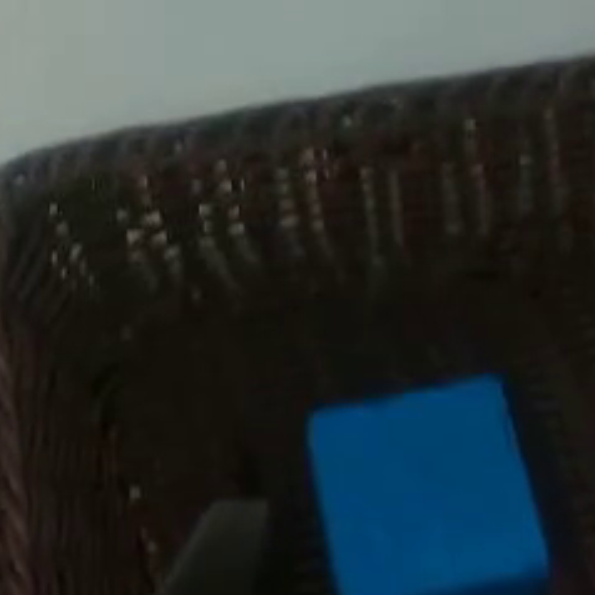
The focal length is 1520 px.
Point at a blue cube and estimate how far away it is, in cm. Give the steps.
Pixel: (419, 476)
Opposite edges: (325, 528), (529, 490)
Size in pixels = sqrt((529 - 325)^2 + (528 - 490)^2) = 208 px
Physical size: about 4.9 cm
Depth = focal length * physical size / size in pixels = 1520 * 4.9 / 208 = 35.8 cm
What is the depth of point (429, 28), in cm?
51.5
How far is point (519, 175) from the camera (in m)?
0.437
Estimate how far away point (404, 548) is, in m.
0.355
